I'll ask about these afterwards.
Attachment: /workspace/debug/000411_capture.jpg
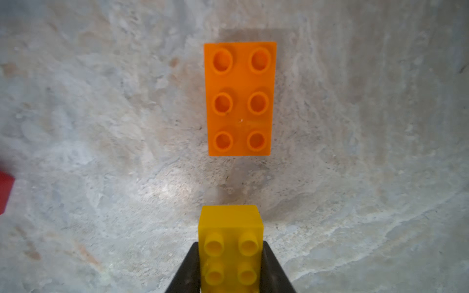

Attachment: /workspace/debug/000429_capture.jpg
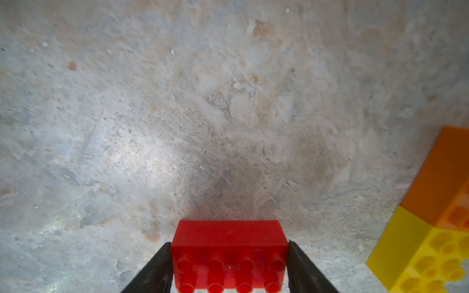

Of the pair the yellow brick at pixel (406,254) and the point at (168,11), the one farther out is the yellow brick at pixel (406,254).
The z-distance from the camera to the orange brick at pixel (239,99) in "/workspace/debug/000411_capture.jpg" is eight centimetres.
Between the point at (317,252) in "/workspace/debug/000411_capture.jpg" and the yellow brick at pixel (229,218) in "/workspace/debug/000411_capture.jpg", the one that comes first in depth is the yellow brick at pixel (229,218) in "/workspace/debug/000411_capture.jpg".
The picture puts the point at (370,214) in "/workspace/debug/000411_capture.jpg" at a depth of eleven centimetres.
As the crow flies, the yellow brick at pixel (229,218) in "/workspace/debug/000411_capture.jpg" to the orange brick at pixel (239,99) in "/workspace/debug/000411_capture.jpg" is six centimetres.
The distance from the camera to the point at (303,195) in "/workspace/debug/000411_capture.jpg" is eleven centimetres.
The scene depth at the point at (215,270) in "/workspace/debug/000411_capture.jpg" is eight centimetres.
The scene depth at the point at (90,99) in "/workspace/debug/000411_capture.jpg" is ten centimetres.
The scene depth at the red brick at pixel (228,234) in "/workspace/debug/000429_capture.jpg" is nine centimetres.
